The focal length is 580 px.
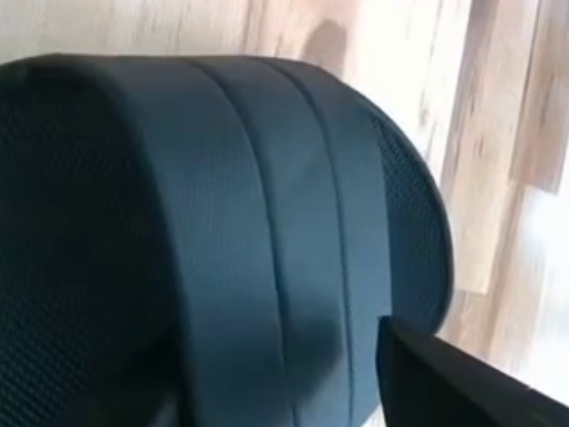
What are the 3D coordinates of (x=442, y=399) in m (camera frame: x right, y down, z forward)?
(0.021, 0.025, 0.080)

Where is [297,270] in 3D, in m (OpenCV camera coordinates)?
(0.002, 0.010, 0.102)

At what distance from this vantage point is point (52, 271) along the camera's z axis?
0.10 meters

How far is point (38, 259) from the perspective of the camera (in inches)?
3.86

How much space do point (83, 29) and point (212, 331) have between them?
0.267ft

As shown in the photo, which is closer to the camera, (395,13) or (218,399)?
(218,399)

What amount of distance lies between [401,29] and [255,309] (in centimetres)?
13.5

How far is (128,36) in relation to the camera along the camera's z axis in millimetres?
137

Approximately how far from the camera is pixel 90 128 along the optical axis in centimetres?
9.5

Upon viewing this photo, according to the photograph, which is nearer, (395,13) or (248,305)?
(248,305)

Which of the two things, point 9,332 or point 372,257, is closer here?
point 9,332

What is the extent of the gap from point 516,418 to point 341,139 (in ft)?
0.20

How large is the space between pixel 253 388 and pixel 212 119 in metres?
0.04

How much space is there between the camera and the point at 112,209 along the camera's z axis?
97 mm

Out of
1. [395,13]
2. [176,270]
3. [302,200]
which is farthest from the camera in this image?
[395,13]

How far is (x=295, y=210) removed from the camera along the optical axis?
3.99 inches

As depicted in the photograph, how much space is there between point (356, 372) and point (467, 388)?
4.4cm

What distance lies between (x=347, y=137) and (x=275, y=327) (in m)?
0.04

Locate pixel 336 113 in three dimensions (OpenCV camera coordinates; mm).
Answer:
(10, -19, 114)

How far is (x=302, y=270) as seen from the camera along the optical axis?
103mm

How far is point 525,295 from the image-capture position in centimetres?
25.9

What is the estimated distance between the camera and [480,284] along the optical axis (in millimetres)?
237

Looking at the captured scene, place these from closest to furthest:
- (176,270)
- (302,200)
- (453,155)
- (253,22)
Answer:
(176,270) → (302,200) → (253,22) → (453,155)
